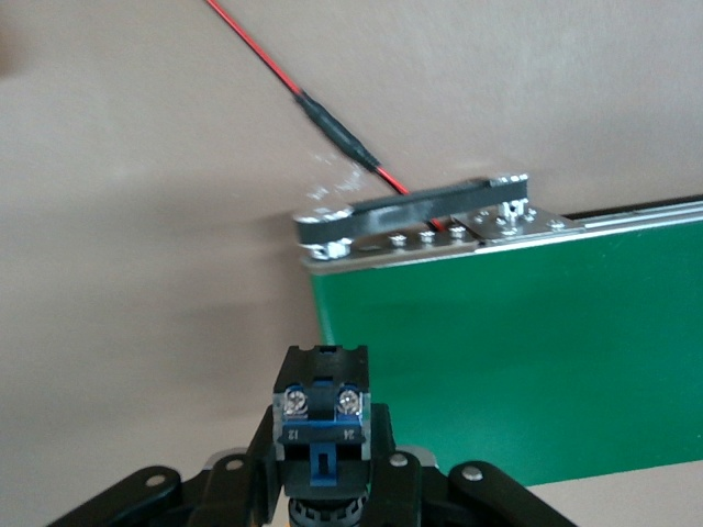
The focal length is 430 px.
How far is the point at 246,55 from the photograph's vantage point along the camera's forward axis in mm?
226

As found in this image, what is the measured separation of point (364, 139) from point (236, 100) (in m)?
0.074

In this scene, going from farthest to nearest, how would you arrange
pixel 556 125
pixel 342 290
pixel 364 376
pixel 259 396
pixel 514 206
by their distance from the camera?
pixel 259 396, pixel 556 125, pixel 514 206, pixel 342 290, pixel 364 376

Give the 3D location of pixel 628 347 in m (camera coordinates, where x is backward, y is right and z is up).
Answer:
(-0.221, 0.144, -0.042)

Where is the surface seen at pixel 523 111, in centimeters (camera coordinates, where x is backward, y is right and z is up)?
(-24.6, 9.8, 9.1)

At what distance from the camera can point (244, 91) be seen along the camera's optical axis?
0.761 feet

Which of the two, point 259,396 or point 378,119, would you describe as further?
point 259,396

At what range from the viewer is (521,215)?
230 millimetres

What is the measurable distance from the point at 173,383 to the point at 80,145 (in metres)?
0.159

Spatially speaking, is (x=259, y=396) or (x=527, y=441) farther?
(x=259, y=396)

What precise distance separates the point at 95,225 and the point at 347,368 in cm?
19.5

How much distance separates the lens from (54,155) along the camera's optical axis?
0.235 metres

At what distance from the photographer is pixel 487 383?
0.223 m

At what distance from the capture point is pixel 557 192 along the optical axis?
26.4cm

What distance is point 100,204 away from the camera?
0.246 metres

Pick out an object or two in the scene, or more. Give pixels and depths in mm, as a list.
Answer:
- relay socket (320, 424): 129 mm

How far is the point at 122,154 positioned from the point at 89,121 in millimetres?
23

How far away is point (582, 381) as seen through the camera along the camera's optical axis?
226 millimetres
